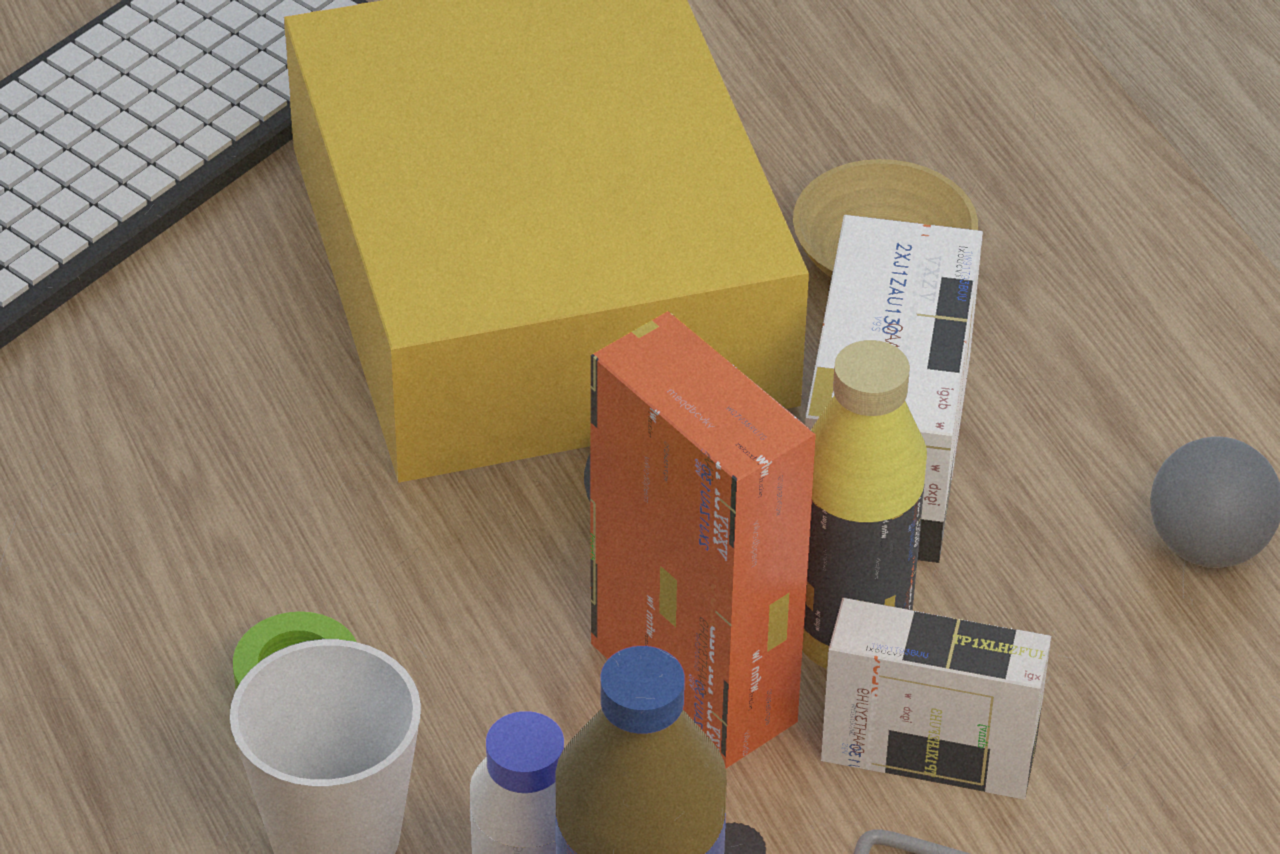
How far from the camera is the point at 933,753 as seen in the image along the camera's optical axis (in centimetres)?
150.0

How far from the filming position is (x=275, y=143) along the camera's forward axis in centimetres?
177.8

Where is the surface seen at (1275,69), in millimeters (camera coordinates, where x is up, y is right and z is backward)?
(285, 506, -2925)

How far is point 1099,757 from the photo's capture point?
5.001ft

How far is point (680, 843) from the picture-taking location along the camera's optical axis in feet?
4.37

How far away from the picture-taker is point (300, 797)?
55.84 inches

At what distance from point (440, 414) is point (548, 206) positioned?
0.11m

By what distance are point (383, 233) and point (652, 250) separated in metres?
0.12

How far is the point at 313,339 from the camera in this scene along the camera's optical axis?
1.69 metres

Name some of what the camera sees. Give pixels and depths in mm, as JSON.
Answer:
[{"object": "ball", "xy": [1216, 502], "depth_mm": 1559}, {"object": "cup", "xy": [328, 737], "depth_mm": 1489}]

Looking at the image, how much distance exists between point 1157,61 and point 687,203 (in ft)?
4.48

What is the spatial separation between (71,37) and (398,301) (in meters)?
0.32

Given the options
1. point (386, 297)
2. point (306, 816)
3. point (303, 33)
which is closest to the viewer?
point (306, 816)

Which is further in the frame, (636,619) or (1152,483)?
(1152,483)

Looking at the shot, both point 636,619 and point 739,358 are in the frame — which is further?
point 739,358

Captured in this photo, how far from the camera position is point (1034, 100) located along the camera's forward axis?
1816 mm

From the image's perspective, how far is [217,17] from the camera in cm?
182.8

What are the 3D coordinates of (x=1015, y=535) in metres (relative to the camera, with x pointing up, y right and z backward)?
(-0.048, 0.165, -1.611)
